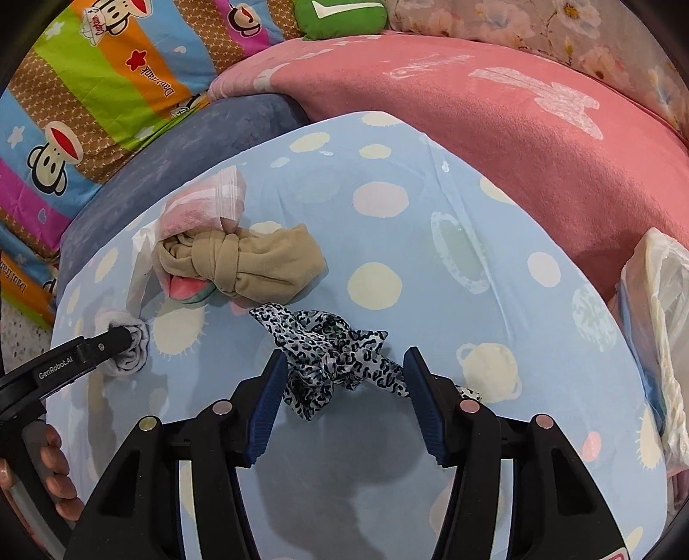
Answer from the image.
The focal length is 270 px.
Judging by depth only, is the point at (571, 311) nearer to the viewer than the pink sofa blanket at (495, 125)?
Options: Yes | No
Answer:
Yes
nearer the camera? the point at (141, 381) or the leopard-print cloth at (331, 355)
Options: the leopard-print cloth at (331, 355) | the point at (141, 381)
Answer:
the leopard-print cloth at (331, 355)
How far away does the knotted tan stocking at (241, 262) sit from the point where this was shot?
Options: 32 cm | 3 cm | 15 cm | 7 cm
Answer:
15 cm
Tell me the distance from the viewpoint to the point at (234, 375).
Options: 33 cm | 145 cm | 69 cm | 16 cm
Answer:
16 cm
